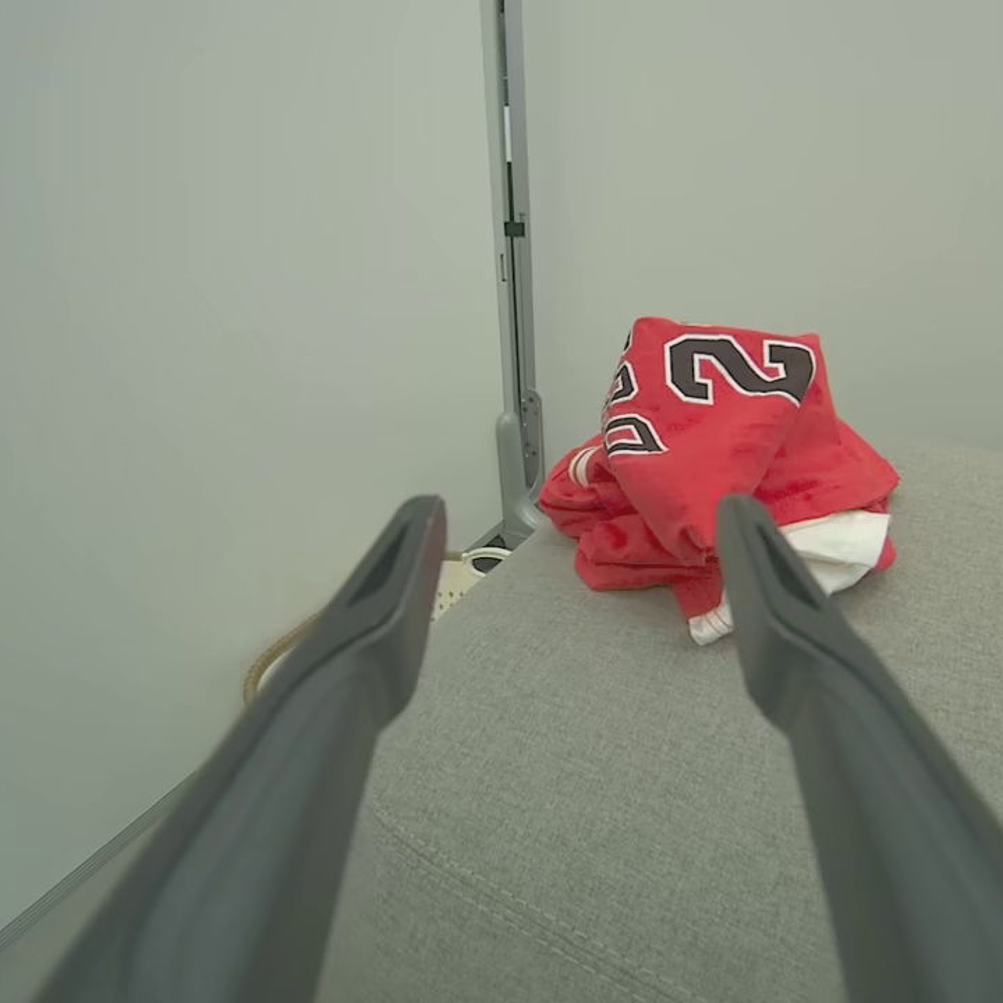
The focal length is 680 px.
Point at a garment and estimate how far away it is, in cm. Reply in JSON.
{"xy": [722, 426], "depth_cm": 32.1}
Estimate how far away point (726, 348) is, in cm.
35.1
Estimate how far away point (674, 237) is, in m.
0.874
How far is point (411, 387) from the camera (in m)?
0.776
